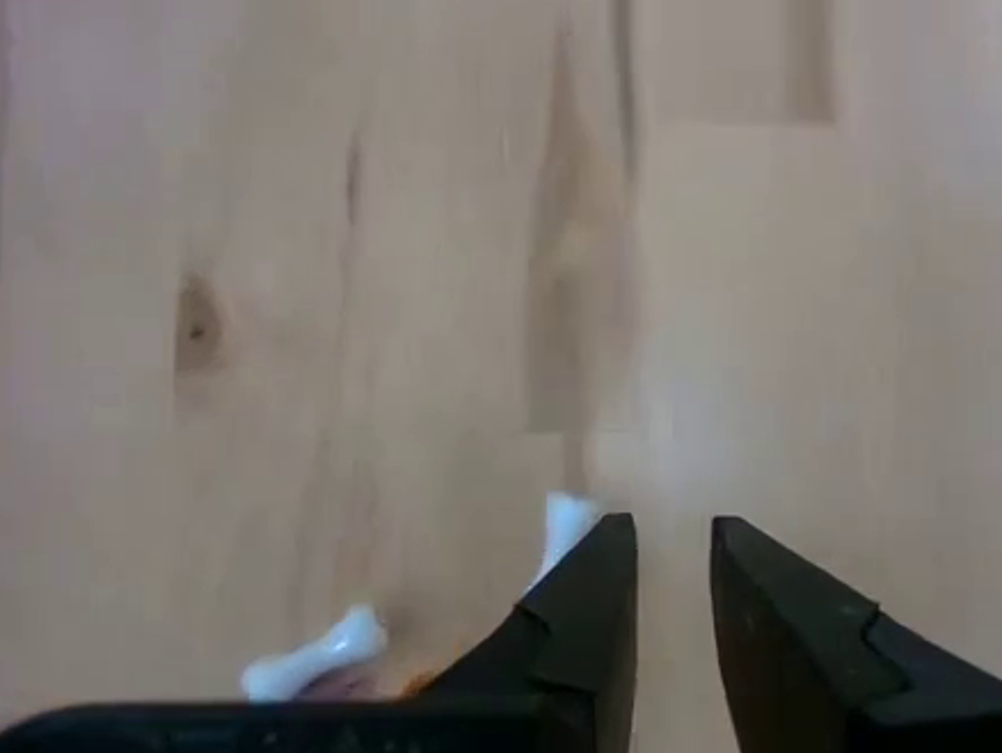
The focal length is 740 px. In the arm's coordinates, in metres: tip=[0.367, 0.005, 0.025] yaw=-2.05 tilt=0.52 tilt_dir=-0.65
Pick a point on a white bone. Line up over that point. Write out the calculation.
White bone: at (351, 644)
Going straight down, the gripper lands at: (646, 547)
Gap right in the image ≈ -0.053 m
Gap up in the image ≈ -0.016 m
Image right, in the arm's axes = (cos(yaw), sin(yaw)) = (cos(-2.05), sin(-2.05)) = (-0.461, -0.887)
Image up, in the arm's axes = (-sin(yaw), cos(yaw)) = (0.887, -0.461)
Move = gap right * image right + gap up * image up = -0.053 * (-0.461, -0.887) + (-0.016) * (0.887, -0.461) = (0.010, 0.054) m
Goal = tip + move = (0.367, 0.005) + (0.010, 0.054) = (0.377, 0.059) m
Length of the move = sqrt(0.010^2 + 0.054^2) = 0.055 m
Already lined up (within 0.02 m)? 0.055 >= 0.02, so no
